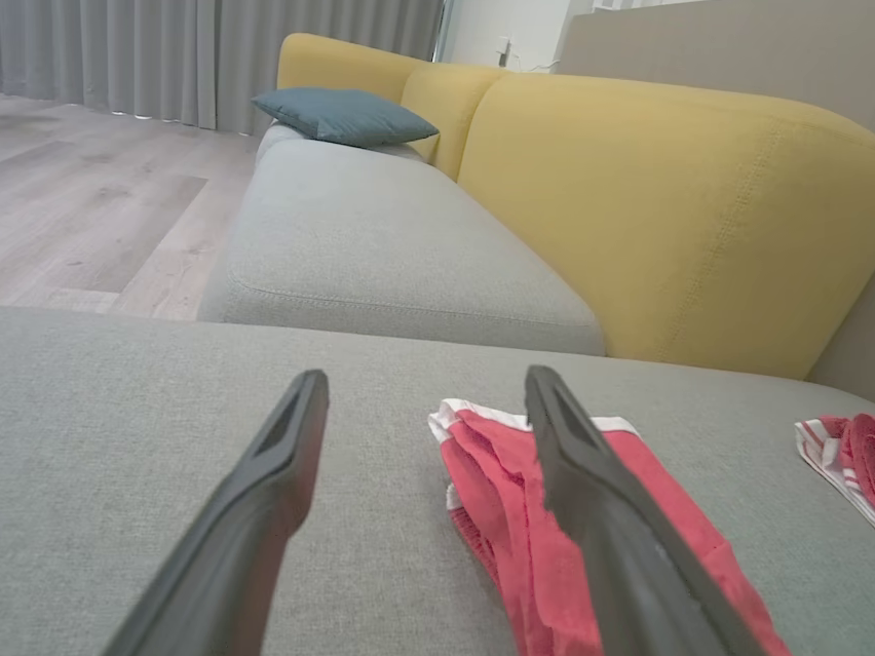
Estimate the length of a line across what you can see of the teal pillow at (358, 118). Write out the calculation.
Physical size ≈ 65.7 cm
Edges: (252, 101), (436, 131)
Size in the image = sqrt((436 - 252)^2 + (131 - 101)^2) = 186 px
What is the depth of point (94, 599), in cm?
20.3
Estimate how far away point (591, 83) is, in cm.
103.9
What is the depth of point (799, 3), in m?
0.874
